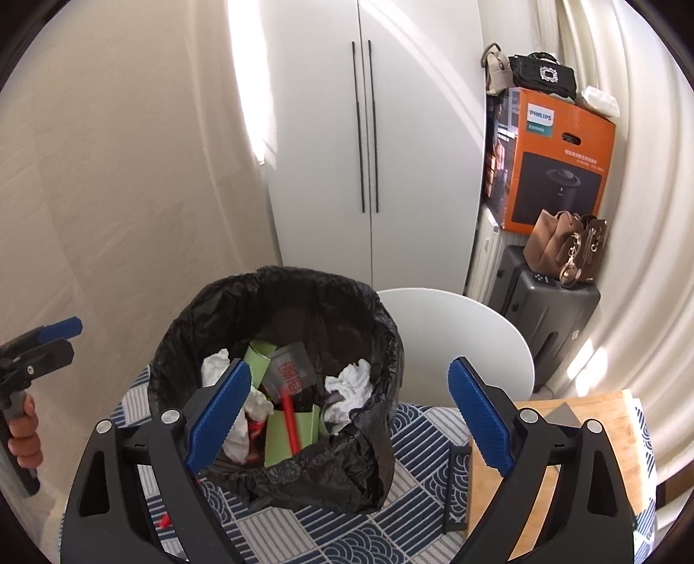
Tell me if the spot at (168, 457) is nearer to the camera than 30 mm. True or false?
false
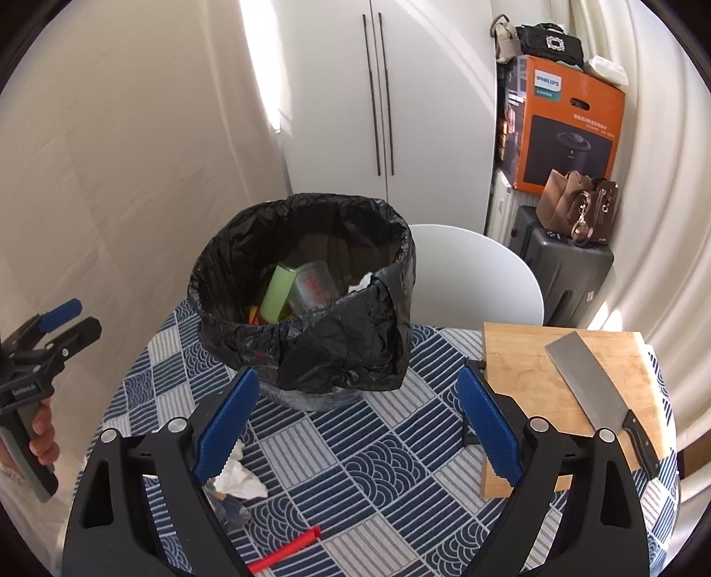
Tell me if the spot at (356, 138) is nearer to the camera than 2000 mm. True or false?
true
